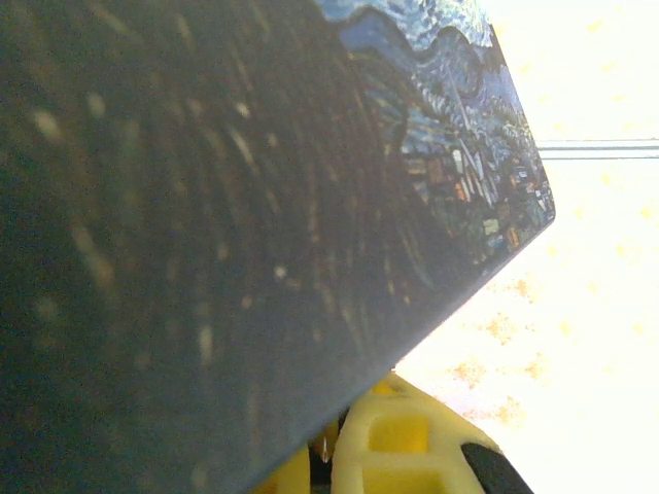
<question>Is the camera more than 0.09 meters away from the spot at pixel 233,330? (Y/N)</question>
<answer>N.</answer>
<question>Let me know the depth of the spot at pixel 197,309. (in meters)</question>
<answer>About 0.045 meters from the camera.</answer>
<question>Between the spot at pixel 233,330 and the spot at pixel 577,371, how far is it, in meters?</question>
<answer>roughly 0.798 meters</answer>
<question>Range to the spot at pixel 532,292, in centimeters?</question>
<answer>It's 72.6 centimeters away.</answer>
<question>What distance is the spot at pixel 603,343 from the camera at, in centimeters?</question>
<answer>I'd estimate 69.4 centimeters.</answer>
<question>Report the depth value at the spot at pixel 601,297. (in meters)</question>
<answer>Depth: 0.718 meters.</answer>
